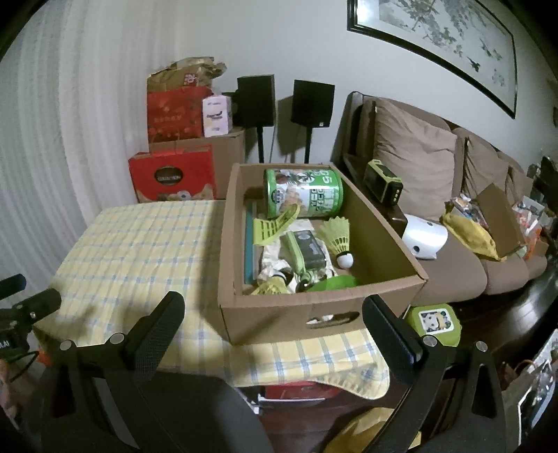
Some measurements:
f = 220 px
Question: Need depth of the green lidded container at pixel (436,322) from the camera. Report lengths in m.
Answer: 0.539 metres

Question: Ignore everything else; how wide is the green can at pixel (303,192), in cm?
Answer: 9.4 centimetres

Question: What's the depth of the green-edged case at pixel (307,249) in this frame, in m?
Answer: 0.314 metres

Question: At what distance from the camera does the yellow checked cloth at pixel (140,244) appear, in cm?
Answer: 36.7 centimetres

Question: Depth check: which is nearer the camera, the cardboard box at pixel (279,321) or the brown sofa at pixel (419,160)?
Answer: the cardboard box

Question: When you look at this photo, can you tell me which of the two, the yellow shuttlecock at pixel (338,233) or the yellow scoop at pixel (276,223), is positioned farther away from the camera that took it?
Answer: the yellow scoop

